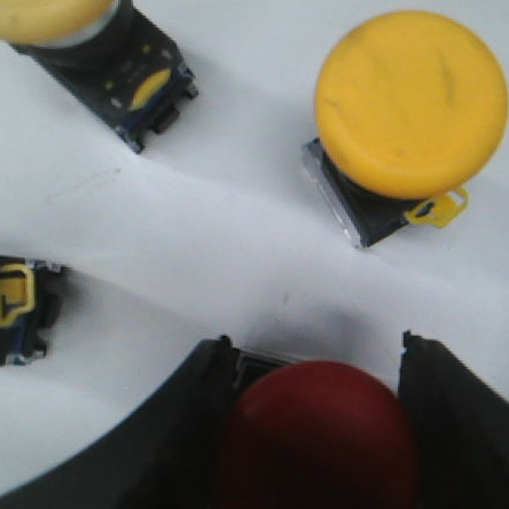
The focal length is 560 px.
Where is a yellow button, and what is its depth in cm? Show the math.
Location: (412, 98)
Edge pixels: (315, 105), (507, 105)
Size in the image = 507 - 315 = 192 px
Real size ≈ 3.8 cm
Distance from the camera = focal length × real size / size in the image = 560 × 3.8 / 192 = 11.1 cm
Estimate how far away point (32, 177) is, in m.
0.180
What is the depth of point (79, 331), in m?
0.174
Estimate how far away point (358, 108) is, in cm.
10.9
